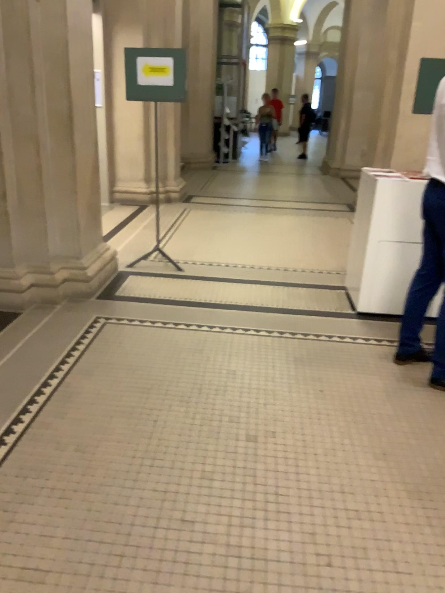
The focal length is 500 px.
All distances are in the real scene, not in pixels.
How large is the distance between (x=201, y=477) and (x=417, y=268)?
6.05ft

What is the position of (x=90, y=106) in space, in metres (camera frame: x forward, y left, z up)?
(3.61, 0.95, 1.33)

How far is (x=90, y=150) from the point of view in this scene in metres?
3.70

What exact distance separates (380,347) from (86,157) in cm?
246

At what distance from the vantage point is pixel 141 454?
7.01 ft

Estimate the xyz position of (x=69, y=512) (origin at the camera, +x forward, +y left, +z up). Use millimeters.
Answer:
(1818, 554, -809)

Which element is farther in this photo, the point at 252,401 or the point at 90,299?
the point at 90,299

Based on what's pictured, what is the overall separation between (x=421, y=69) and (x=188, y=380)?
317 centimetres

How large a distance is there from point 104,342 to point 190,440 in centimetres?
109

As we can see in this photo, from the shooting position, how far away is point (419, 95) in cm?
399

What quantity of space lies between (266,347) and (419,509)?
1402mm

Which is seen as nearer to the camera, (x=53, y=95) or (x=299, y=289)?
(x=53, y=95)

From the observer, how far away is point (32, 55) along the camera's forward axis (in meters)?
3.21

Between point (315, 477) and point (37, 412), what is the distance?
1.32 m

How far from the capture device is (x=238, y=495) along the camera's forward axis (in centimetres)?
193

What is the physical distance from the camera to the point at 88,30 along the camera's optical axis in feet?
11.3

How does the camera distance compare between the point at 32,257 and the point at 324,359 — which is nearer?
the point at 324,359

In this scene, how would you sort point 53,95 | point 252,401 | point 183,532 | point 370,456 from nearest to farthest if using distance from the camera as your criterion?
point 183,532 < point 370,456 < point 252,401 < point 53,95

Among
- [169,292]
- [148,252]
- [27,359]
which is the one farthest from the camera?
[148,252]

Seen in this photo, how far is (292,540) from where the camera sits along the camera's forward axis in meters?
1.75

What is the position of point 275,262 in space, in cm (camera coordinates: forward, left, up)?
(471, -51, 27)

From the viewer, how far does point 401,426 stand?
7.86 feet

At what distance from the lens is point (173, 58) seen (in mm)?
4109
